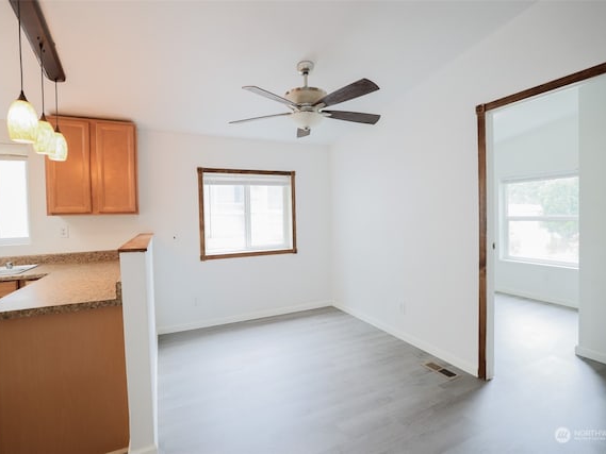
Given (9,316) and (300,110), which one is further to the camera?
(300,110)

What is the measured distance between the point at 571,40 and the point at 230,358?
3530mm

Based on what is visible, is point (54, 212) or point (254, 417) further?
point (54, 212)

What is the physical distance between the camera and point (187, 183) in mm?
3569

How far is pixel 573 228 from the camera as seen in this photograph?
4.57 m

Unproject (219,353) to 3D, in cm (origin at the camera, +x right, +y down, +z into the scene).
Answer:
(-86, 130, 295)

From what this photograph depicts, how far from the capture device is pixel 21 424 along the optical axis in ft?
4.83

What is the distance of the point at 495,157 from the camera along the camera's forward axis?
537cm

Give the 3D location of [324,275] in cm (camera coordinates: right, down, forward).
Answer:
(32, 76, 451)

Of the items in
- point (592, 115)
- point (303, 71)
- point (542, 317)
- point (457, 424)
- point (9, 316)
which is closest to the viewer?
point (9, 316)

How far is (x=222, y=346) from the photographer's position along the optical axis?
3.12 m

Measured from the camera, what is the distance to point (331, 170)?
14.6 ft

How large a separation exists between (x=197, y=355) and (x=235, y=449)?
136cm

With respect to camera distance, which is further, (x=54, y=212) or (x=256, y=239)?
(x=256, y=239)

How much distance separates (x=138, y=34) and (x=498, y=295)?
6.07m

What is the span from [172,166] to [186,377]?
2364 millimetres

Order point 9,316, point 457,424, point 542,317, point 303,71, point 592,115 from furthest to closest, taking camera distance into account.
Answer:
point 542,317 > point 592,115 > point 303,71 > point 457,424 > point 9,316

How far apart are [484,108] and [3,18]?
128 inches

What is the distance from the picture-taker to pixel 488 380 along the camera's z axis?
95.1 inches

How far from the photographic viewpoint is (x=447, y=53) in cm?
240

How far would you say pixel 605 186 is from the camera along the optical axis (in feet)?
8.65

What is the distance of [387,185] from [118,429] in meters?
3.14

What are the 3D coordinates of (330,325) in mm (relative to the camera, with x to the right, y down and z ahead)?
(339, 1248, 3672)
